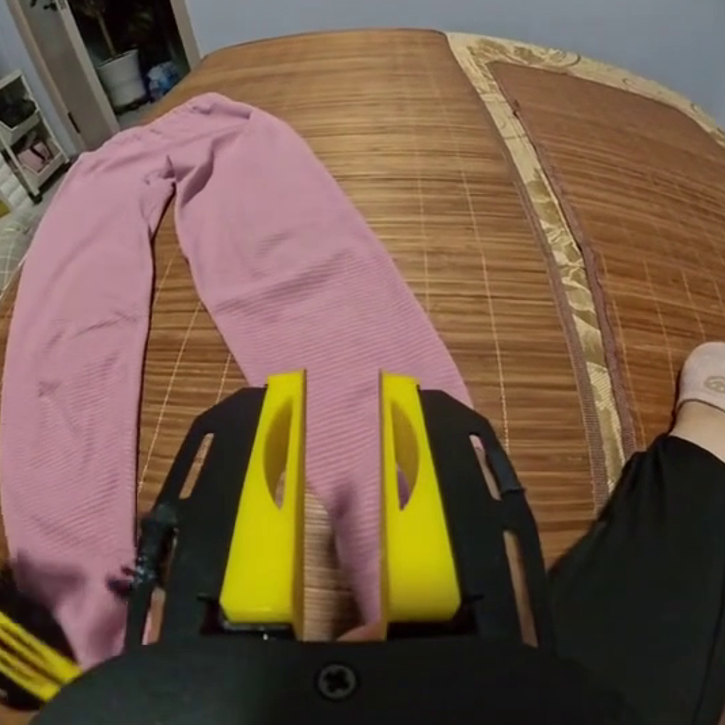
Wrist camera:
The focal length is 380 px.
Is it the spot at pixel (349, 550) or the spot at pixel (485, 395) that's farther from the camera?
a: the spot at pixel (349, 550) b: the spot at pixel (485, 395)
b
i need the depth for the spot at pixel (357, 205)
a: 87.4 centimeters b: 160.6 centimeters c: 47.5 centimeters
c
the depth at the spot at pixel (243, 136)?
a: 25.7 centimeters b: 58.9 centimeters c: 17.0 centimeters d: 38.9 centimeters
b
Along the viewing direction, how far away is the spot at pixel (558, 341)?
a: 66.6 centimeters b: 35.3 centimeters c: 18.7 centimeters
b
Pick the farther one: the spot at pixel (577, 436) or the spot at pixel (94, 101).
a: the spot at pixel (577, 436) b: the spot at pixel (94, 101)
b
